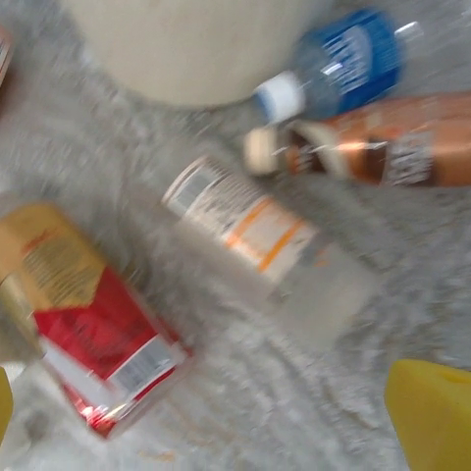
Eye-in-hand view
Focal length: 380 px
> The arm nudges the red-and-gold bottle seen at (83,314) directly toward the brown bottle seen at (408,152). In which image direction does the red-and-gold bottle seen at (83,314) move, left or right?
Right.
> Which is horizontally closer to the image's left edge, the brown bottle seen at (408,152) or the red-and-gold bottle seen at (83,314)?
The red-and-gold bottle.
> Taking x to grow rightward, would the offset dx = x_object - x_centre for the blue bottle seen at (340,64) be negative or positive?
Positive.
